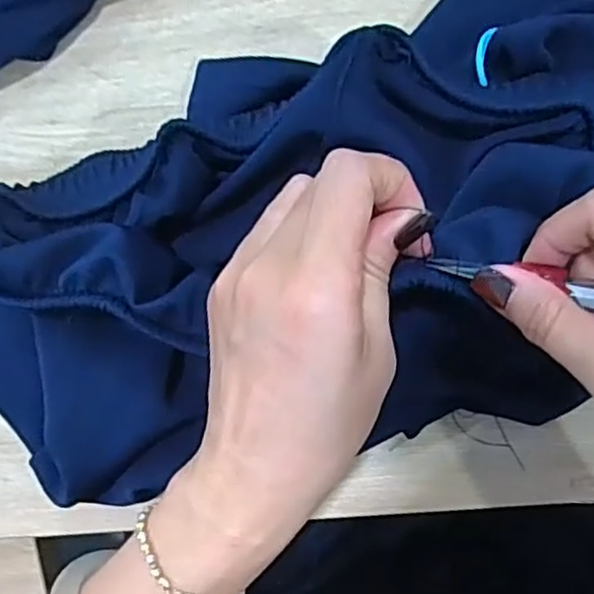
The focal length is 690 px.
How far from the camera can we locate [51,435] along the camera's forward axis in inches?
12.45

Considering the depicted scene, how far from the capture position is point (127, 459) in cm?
32.2

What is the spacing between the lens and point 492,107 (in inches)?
11.59

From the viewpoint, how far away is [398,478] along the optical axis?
0.35 meters

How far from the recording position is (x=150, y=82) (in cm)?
37.1

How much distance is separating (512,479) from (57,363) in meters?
0.23

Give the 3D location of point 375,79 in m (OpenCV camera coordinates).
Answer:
(0.034, -0.091, 0.306)

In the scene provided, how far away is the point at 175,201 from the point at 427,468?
0.18 m

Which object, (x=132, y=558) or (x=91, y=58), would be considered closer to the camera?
(x=132, y=558)

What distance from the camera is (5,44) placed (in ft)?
1.22

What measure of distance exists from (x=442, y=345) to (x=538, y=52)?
0.14 meters

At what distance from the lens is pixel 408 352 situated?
0.32 meters

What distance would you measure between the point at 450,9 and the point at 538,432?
21.1 cm

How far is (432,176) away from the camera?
31.0 cm

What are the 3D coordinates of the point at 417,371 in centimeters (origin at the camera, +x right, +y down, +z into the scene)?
(5.7, 3.6, 32.0)

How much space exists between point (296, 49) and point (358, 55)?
0.08 meters

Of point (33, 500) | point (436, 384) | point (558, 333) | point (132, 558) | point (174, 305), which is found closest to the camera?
point (558, 333)

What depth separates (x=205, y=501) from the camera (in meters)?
0.24

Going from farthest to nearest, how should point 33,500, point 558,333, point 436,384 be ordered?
1. point 33,500
2. point 436,384
3. point 558,333

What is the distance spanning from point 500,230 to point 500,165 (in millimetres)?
44

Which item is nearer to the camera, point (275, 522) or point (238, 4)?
point (275, 522)

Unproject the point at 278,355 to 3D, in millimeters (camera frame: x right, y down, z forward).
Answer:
(-5, 19, 219)

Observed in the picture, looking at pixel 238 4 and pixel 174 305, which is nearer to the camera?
pixel 174 305
